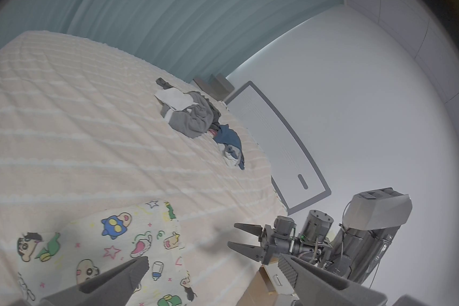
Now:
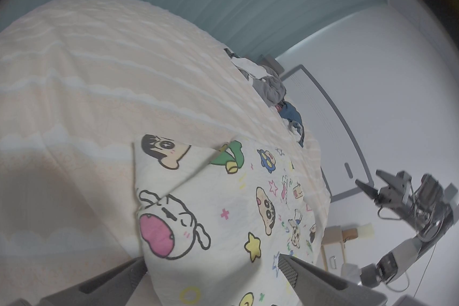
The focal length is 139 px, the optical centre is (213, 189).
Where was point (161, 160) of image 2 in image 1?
[22, 257]
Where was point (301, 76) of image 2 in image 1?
[250, 93]
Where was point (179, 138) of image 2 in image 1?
[45, 227]
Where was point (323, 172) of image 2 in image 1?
[276, 186]
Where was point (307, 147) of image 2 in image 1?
[252, 167]
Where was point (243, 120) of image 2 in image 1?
[126, 178]
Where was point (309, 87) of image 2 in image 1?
[258, 104]
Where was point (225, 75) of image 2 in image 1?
[127, 124]
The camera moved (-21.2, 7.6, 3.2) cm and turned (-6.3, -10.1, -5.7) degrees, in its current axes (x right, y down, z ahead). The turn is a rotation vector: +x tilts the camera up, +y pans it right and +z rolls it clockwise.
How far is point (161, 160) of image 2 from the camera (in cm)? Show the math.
In image 1: (22, 257)
Lens distortion: too large to triangulate
Estimated depth ≈ 9.3 cm
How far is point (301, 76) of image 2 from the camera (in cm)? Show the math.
In image 1: (250, 93)
Lens distortion: too large to triangulate
Estimated depth ≈ 110.0 cm
